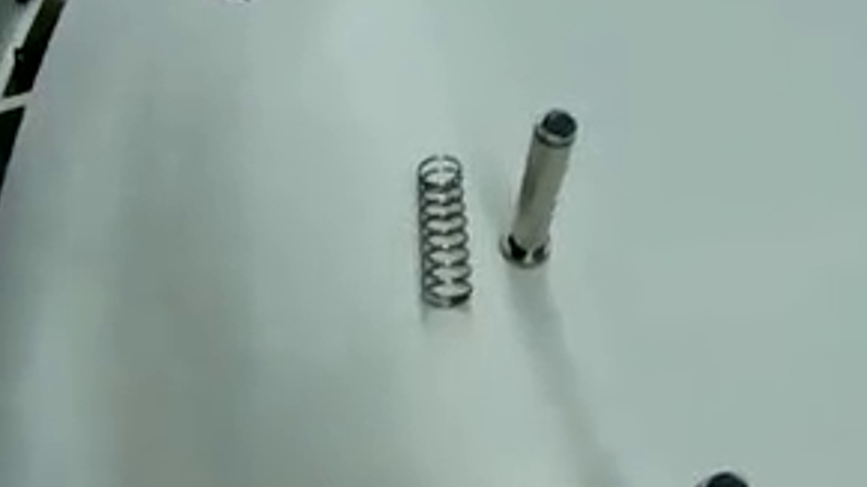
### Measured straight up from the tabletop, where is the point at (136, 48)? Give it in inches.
0.0

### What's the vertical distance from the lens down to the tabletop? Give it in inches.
6.7

